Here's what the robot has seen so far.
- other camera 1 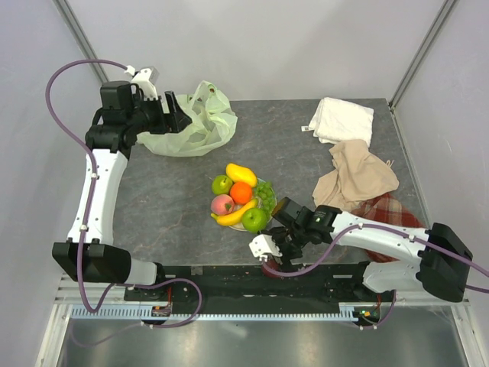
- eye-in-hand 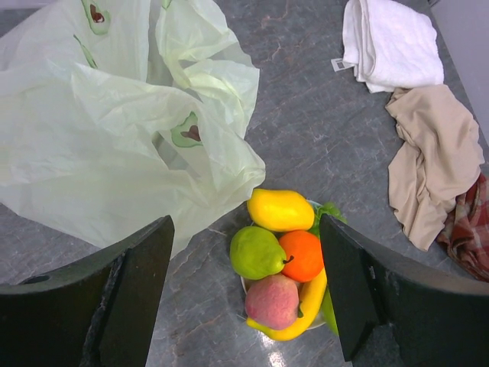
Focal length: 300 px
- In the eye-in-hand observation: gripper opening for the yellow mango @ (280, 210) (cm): 6.2
